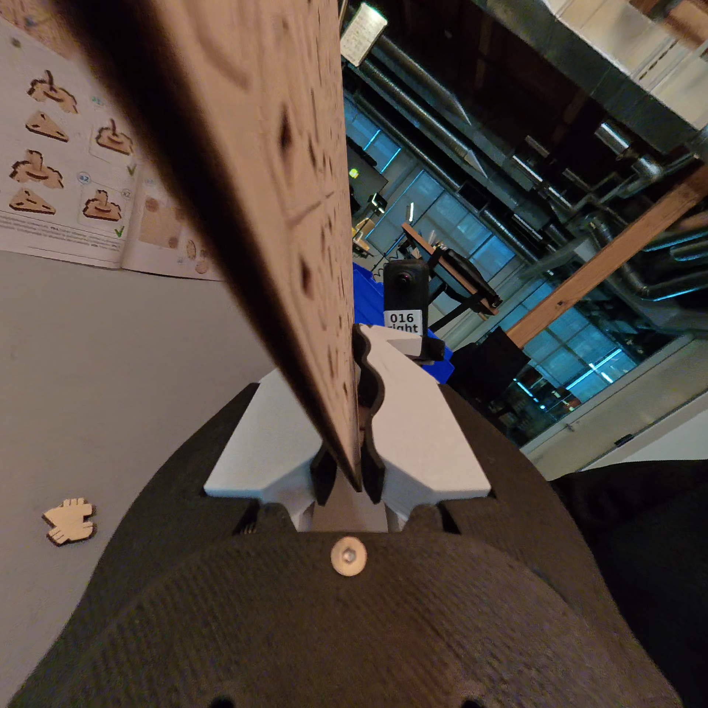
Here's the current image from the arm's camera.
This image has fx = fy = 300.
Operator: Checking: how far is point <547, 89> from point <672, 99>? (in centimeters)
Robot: Just about 177 cm.
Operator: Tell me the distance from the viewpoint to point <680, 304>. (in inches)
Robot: Depth: 134 in.
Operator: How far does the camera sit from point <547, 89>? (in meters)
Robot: Estimated at 3.10 m.
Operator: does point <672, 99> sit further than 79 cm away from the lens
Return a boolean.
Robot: true
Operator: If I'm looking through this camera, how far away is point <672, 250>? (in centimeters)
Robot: That's 249 cm.
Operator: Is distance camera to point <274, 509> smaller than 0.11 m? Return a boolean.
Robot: true
